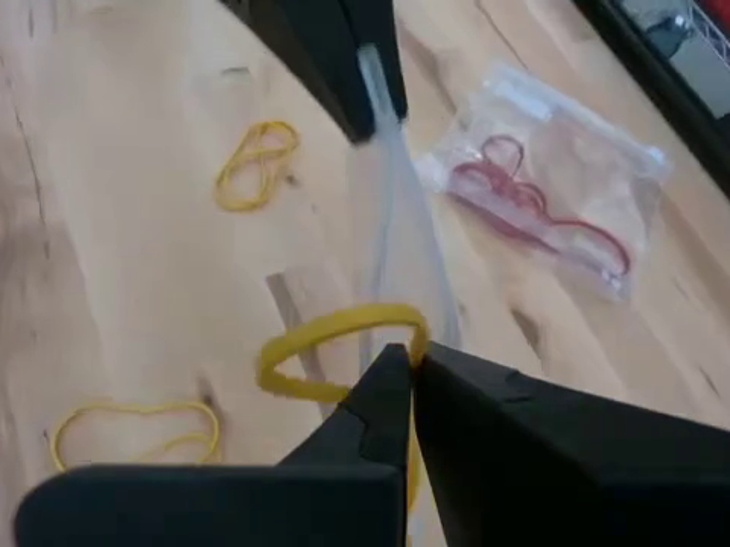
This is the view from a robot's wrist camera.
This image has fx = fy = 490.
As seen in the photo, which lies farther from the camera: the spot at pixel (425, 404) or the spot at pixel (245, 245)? the spot at pixel (245, 245)
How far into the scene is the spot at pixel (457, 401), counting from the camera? 7.8 centimeters
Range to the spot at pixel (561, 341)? 30.1 centimeters
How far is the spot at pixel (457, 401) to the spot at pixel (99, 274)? 24.2 centimeters
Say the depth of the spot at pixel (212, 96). 32.5 centimeters
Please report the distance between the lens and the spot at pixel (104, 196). 28.0 centimeters
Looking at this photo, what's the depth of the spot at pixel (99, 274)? 26.1 centimeters
